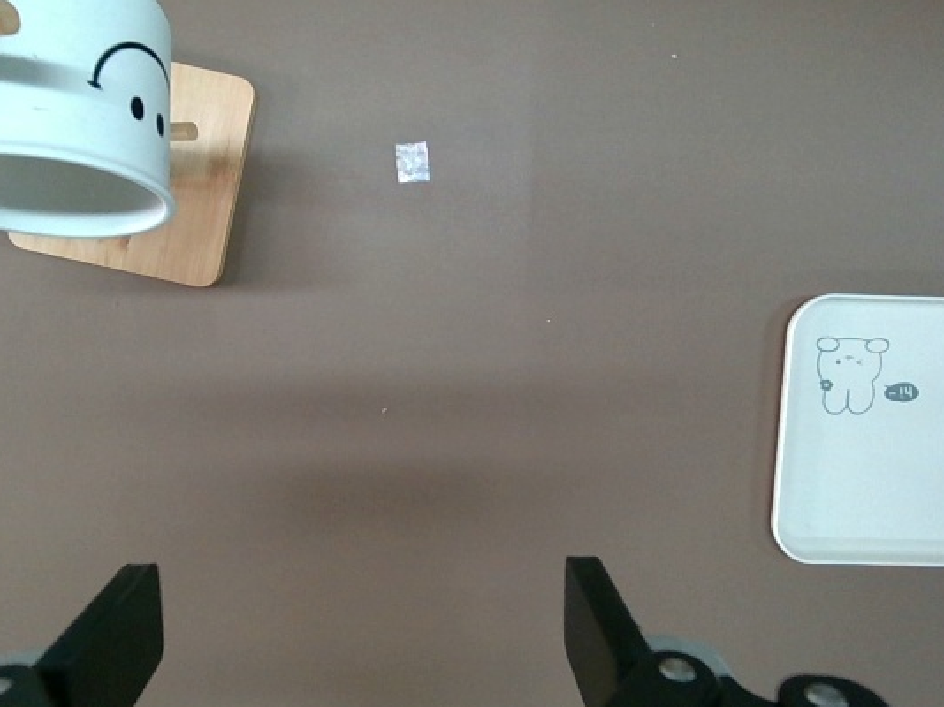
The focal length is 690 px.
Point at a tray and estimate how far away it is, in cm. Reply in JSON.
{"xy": [874, 425], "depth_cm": 54.8}
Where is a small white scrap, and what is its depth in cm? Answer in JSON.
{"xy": [411, 154], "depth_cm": 52.2}
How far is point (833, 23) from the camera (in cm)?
52.1
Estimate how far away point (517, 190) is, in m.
0.53
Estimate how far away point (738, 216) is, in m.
0.53
